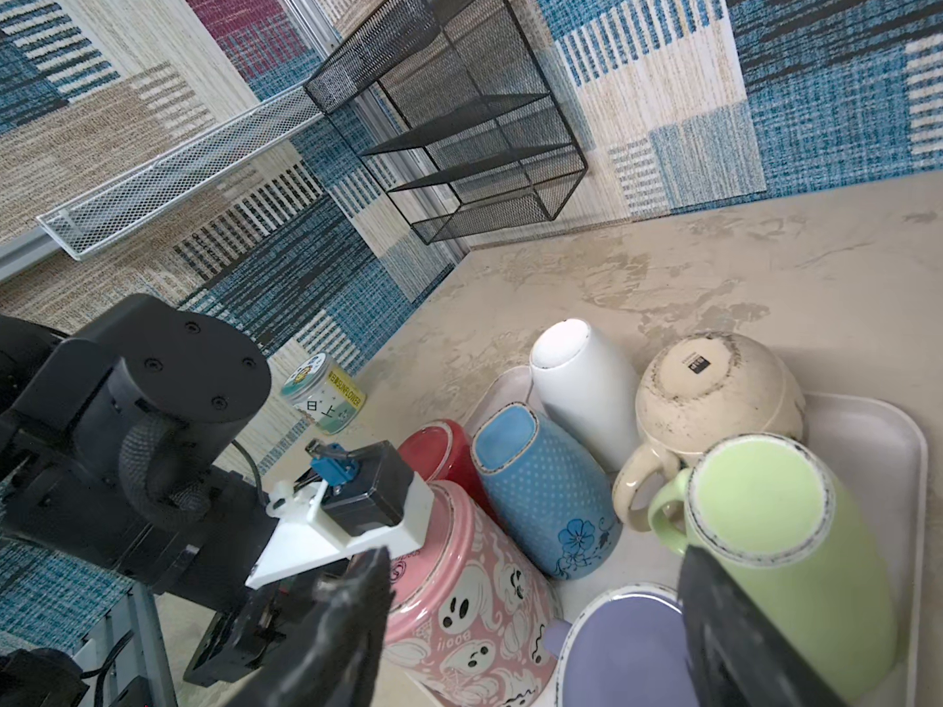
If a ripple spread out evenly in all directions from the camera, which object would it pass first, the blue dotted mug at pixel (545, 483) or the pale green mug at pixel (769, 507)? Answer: The pale green mug
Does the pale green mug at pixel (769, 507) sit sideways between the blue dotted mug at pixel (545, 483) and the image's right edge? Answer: Yes
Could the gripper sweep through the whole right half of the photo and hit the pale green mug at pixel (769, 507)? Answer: Yes
